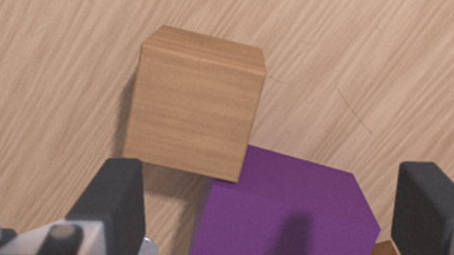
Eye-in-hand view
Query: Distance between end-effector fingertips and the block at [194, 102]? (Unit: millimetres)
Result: Approximately 75mm.
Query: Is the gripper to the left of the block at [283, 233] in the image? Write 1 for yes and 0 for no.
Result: 1
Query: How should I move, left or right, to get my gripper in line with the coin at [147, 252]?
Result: It's left for the coin at [147, 252].
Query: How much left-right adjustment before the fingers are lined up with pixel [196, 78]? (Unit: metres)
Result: About 0.028m to the left.
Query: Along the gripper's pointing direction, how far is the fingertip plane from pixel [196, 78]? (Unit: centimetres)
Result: Estimated 6.8cm.
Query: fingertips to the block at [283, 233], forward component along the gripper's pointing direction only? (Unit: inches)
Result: That'd be 2.7in.
